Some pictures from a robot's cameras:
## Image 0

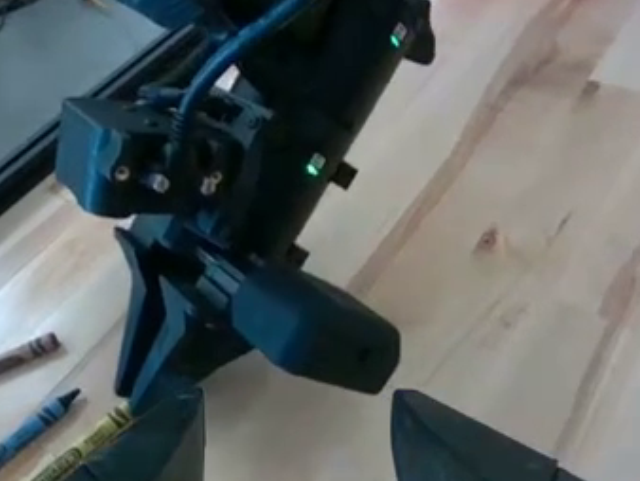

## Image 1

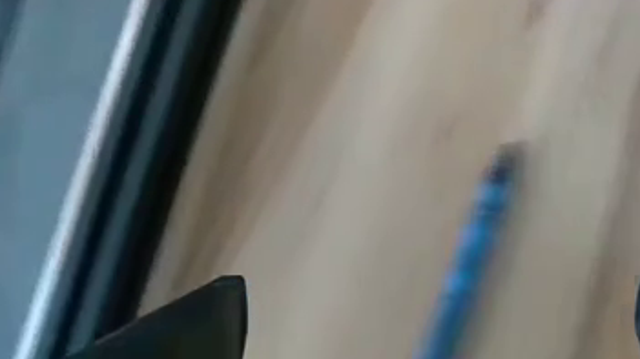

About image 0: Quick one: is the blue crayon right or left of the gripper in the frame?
left
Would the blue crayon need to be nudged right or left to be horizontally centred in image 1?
left
